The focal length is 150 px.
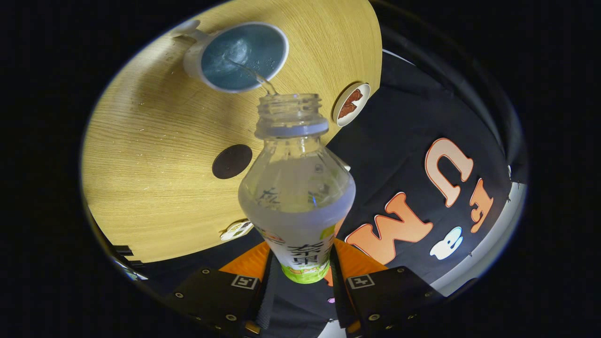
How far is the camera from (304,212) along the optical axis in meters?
0.064

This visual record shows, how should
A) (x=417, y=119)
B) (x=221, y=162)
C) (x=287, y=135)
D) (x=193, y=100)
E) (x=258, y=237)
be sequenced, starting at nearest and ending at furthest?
(x=287, y=135) < (x=193, y=100) < (x=221, y=162) < (x=417, y=119) < (x=258, y=237)

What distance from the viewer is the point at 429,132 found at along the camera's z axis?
0.545m

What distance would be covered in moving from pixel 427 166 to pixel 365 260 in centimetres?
69.3

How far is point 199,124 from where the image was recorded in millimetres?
215

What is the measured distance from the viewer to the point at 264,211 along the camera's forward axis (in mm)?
67

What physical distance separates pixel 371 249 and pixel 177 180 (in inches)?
30.37

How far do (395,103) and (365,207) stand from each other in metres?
0.617

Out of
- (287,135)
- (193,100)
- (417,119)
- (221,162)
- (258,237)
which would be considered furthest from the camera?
(258,237)

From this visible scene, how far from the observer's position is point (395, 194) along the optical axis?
0.585m

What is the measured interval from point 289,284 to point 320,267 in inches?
34.16

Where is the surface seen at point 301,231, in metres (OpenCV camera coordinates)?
(-0.002, 0.029, 0.066)

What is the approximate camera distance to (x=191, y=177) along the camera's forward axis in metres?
0.290

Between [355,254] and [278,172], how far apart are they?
9.8cm

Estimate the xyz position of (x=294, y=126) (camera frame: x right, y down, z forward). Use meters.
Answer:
(-0.005, -0.024, 0.061)

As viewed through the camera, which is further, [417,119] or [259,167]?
[417,119]

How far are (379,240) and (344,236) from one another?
6.46 inches

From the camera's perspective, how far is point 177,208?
0.311 m

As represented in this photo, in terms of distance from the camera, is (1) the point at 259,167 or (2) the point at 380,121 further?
(2) the point at 380,121

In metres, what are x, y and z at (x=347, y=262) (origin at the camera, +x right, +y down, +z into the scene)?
(0.031, 0.074, 0.093)

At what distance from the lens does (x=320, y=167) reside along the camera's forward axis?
0.233ft

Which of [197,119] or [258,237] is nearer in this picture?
[197,119]

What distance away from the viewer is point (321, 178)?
6.9 centimetres
